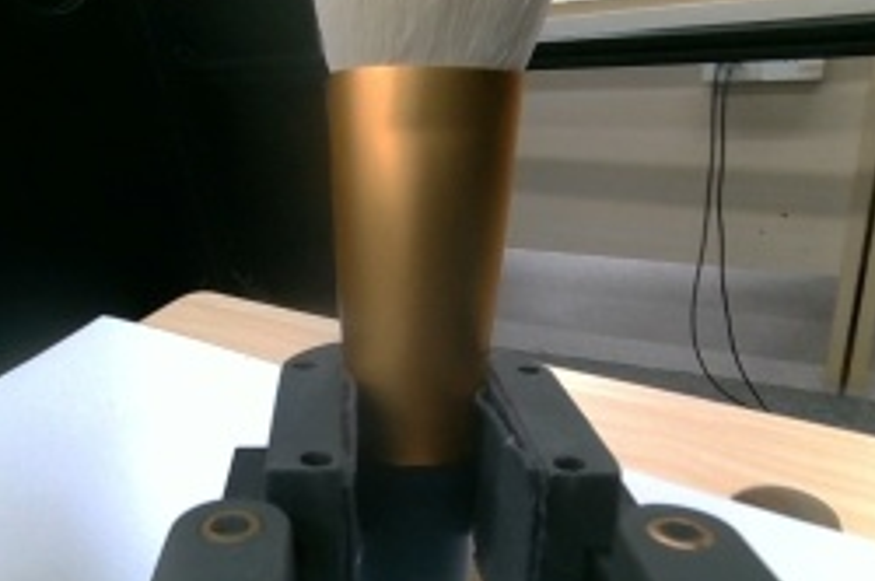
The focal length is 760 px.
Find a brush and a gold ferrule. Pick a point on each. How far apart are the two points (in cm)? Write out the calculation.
Brush: at (428, 8), depth ≈ 7.0 cm
Gold ferrule: at (421, 120), depth ≈ 7.1 cm
Gap across the image ≈ 1.0 cm
Depth gap = 7.1 − 7.0 = 0.1 cm
Total distance = √(gap across the image² + depth gap²) = √(1.0² + 0.1²) = 1.0 cm
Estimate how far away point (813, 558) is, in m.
0.32
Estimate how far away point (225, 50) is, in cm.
131.3
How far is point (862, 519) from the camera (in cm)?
36.2
